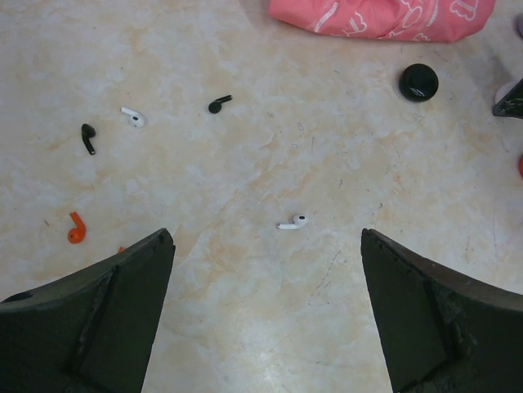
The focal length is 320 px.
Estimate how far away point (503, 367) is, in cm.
6.2
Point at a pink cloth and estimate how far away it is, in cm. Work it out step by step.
Position in the image: (445, 20)
Opposite edges: (283, 20), (486, 20)
Size in the image = 486 - 283 = 203 px
True size: about 25.7 cm
Distance = focal length * true size / size in the image = 320 * 25.7 / 203 = 40.5 cm
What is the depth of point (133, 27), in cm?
37.4
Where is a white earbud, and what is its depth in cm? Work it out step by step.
Position in the image: (136, 119)
Opposite edges: (124, 107), (142, 125)
Size in the image = sqrt((142 - 124)^2 + (125 - 107)^2) = 25 px
True size: about 2.9 cm
Distance = focal length * true size / size in the image = 320 * 2.9 / 25 = 37.1 cm
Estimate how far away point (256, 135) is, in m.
0.368
